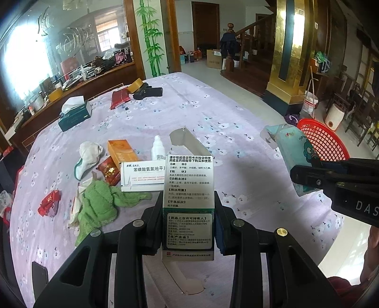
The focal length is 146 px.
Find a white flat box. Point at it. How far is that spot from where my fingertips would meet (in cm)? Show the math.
Where the fingertips would meet: pixel (188, 195), depth ≈ 13.1 cm
White flat box: pixel (141, 176), depth ≈ 23.3 cm
Forward = object depth - fingertip depth = 23.3 - 13.1 = 10.2 cm
Right of the fingertips ≈ -7.7 cm
Down from the fingertips ≈ -0.3 cm
Straight-line distance = sqrt(forward^2 + right^2 + down^2) = sqrt(10.2^2 + (-7.7)^2 + (-0.3)^2) = 12.8 cm
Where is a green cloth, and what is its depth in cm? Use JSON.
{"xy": [99, 206], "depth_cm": 18.1}
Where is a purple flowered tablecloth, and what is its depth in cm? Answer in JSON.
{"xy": [201, 114], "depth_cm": 39.3}
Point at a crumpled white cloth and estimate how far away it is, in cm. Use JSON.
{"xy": [89, 153], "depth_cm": 27.2}
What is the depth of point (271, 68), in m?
2.040
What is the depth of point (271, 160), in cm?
26.6
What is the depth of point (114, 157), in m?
0.258
